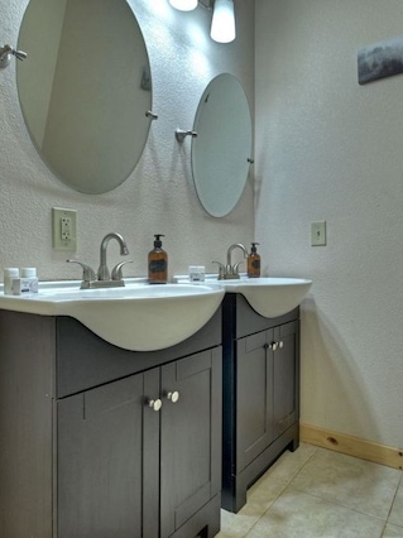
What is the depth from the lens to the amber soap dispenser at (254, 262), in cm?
172.8
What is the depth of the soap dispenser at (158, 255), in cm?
128.8
